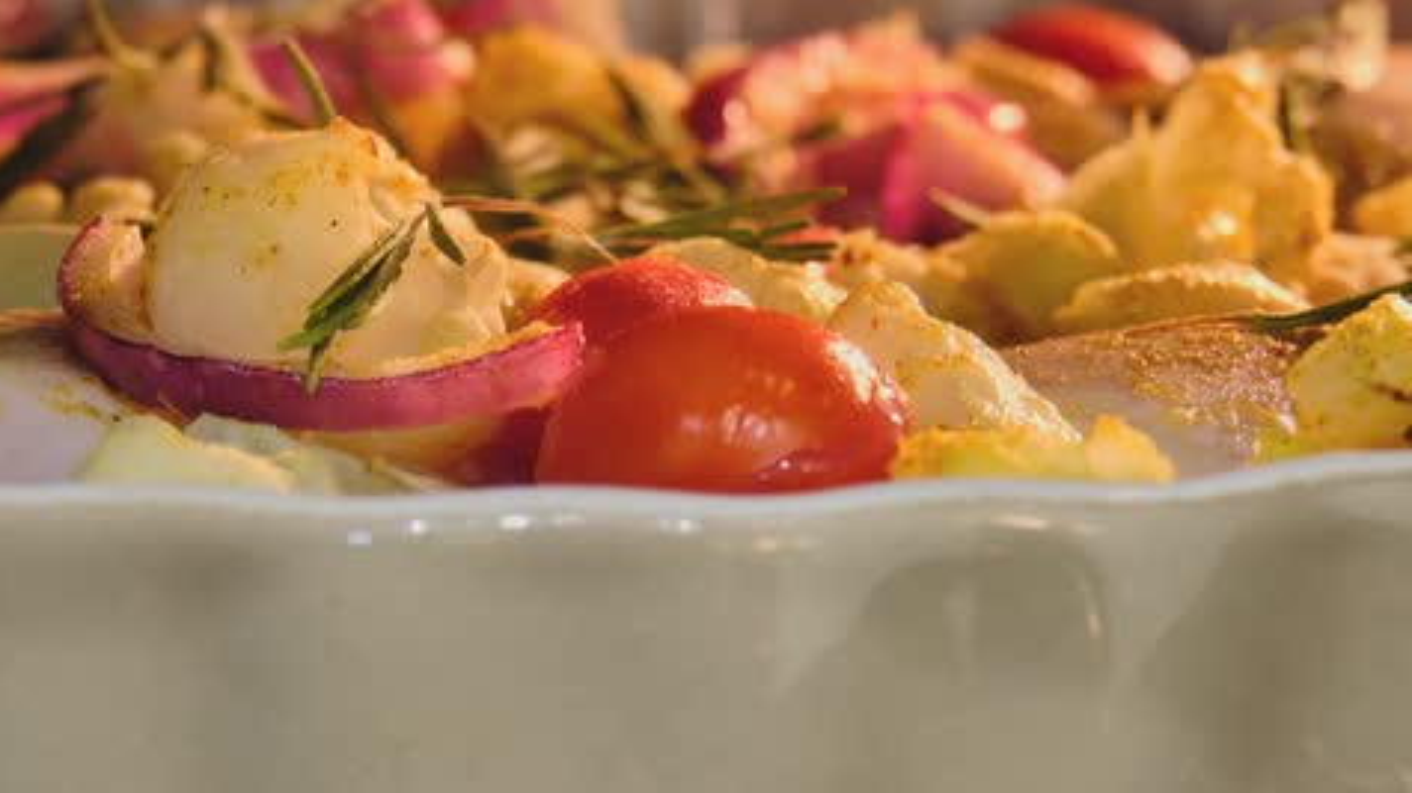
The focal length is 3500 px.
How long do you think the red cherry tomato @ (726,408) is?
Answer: 1.3 inches
